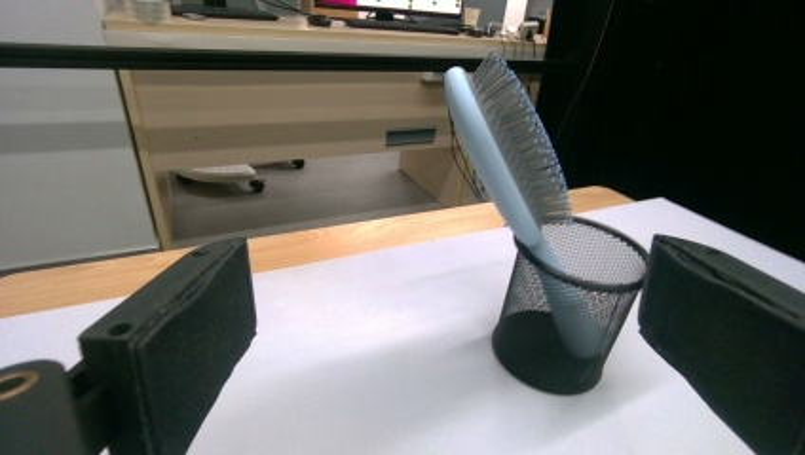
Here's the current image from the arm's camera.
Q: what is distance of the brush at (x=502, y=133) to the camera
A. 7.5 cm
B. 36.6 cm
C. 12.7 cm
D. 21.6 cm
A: D
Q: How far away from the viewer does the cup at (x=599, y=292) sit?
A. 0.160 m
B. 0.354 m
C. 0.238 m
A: C
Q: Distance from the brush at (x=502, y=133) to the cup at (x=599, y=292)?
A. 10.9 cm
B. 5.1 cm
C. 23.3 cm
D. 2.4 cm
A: A
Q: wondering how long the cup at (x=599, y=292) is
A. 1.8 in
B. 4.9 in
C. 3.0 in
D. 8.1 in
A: B
